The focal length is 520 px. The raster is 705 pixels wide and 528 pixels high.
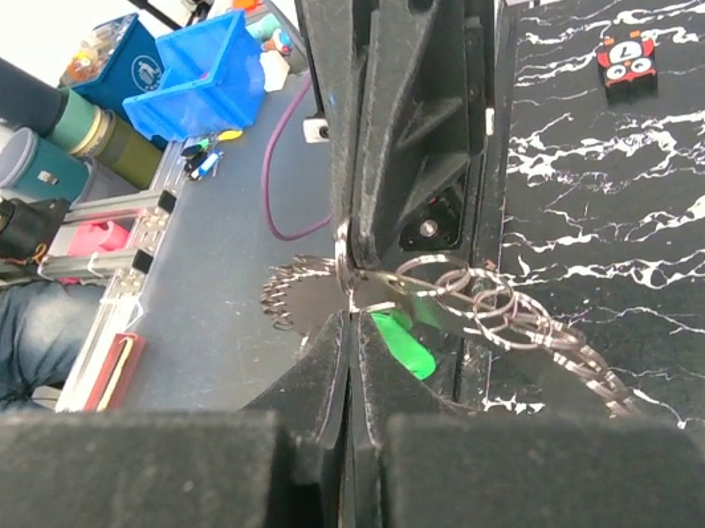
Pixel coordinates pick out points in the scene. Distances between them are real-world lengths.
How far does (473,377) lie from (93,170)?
6.699ft

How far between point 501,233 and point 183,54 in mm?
679

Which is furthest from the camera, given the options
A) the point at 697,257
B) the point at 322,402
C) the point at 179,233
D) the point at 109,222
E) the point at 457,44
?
the point at 109,222

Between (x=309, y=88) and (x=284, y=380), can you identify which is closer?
(x=284, y=380)

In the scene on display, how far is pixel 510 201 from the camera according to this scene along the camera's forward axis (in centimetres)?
54.1

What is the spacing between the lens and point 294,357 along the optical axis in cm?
58.4

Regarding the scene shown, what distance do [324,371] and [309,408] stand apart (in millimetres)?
18

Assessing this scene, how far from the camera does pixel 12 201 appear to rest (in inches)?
36.92

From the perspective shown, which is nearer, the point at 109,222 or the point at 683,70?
the point at 683,70

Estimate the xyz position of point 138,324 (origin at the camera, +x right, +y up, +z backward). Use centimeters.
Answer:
(-30.7, -8.7, -74.8)

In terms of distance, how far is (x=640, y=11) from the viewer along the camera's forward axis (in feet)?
1.87

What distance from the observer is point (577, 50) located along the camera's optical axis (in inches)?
23.12

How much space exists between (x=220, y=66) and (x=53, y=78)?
1.89 metres

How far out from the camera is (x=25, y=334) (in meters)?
0.89

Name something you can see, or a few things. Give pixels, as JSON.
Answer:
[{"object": "green key", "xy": [404, 344]}]

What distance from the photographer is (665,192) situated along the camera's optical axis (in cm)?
46.6

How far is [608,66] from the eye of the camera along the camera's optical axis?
535mm

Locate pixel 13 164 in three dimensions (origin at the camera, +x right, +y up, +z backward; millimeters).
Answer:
(-1251, 367, -1905)
